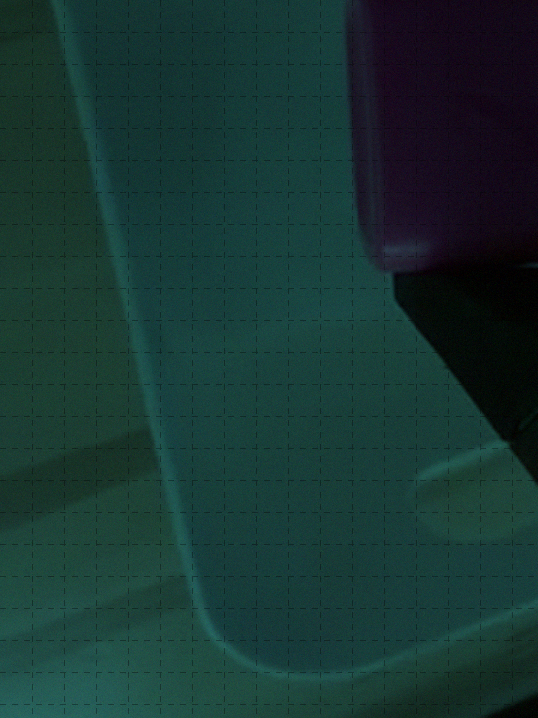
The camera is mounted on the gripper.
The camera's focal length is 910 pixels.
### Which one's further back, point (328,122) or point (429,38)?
point (328,122)

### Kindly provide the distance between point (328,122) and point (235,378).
~5.9 cm

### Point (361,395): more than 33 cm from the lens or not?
no

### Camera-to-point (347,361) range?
~20.8 cm

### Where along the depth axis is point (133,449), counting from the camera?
~21.3 cm

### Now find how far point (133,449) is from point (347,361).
~5.2 cm

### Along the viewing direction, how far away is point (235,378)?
~20.2 cm

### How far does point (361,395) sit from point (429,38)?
~13.5 cm

